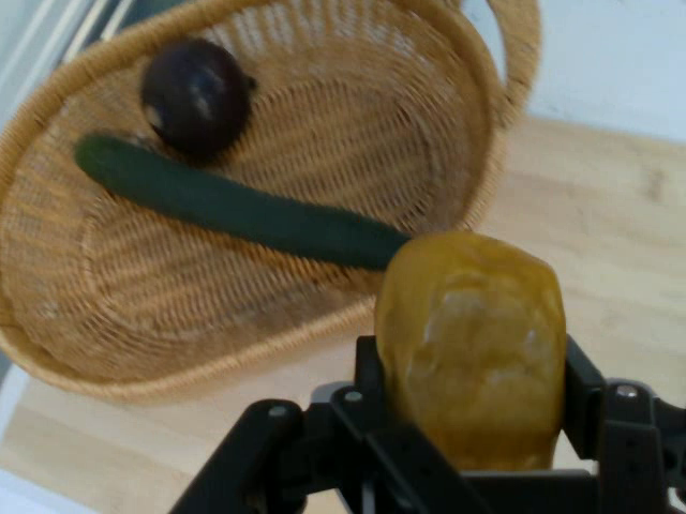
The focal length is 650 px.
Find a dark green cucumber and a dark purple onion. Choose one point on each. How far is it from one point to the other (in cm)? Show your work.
Dark green cucumber: pixel (237, 209), depth ≈ 41.3 cm
Dark purple onion: pixel (196, 97), depth ≈ 42.7 cm
Difference in the image plane ≈ 7.9 cm
Depth difference = 42.7 - 41.3 = 1.4 cm
Straight-line distance = √(difference in the image plane² + depth difference²) = √(7.9² + 1.4²) = 8.0 cm
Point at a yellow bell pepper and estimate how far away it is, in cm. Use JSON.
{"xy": [471, 348], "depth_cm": 14.9}
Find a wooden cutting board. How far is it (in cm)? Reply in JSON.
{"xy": [610, 214], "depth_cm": 41.8}
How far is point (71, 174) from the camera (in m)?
0.493
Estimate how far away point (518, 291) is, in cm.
15.1
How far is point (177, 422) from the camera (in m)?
0.438
